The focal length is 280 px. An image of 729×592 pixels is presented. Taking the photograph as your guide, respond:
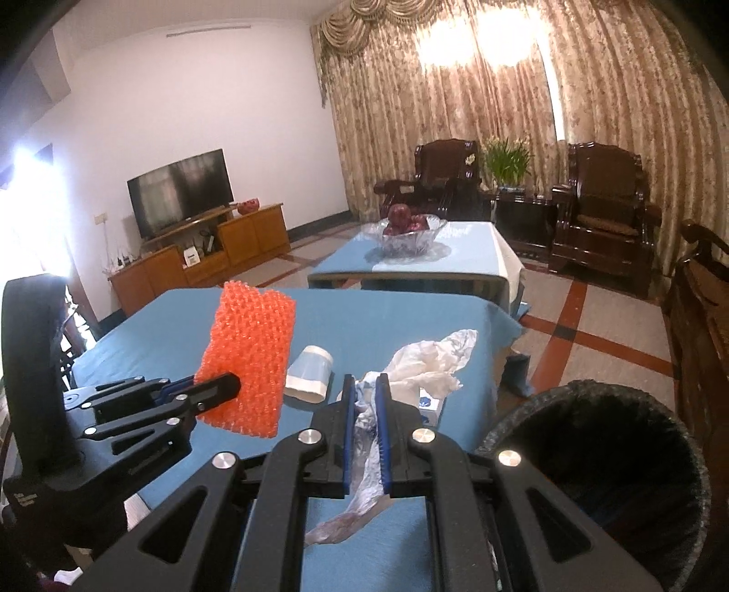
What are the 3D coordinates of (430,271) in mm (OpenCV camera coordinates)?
(166, -102, 692)

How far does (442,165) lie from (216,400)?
2.91 metres

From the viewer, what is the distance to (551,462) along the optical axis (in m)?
0.28

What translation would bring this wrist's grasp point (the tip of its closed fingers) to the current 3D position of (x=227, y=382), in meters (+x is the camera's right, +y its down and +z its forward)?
(-0.091, 0.010, 0.035)

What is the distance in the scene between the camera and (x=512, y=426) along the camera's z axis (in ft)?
0.79

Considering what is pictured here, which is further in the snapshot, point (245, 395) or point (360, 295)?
point (360, 295)

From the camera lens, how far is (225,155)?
2.60 metres

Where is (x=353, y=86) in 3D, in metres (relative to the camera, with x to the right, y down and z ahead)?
(-0.144, -3.013, 2.860)

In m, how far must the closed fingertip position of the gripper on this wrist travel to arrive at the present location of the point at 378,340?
0.34

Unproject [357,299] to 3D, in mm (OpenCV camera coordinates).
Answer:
(-15, -25, 616)

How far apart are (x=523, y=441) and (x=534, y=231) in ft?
6.87

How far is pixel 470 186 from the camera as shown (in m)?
2.28

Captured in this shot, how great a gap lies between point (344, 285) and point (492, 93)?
255.8 centimetres

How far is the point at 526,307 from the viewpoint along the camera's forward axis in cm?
129.4

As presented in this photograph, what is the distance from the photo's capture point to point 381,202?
3587 mm

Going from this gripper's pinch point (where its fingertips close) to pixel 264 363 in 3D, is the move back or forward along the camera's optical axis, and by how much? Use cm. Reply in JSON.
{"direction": "forward", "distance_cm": 6.5}

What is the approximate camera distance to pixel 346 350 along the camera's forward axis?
0.46 meters

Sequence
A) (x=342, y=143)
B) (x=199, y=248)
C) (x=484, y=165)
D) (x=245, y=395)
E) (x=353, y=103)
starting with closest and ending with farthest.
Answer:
(x=245, y=395) → (x=484, y=165) → (x=199, y=248) → (x=353, y=103) → (x=342, y=143)

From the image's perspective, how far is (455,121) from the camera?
226.1 cm

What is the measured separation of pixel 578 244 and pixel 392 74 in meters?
2.78

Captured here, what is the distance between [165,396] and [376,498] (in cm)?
13.8

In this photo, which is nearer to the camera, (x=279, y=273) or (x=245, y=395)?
(x=245, y=395)

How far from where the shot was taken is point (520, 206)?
187.3 centimetres

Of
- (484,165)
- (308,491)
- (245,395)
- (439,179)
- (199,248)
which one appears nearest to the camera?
(308,491)

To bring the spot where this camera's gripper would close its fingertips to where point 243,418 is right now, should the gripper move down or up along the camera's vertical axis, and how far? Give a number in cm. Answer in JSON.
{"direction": "down", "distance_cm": 3.8}

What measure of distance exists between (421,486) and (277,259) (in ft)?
10.19

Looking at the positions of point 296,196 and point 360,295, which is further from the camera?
point 296,196
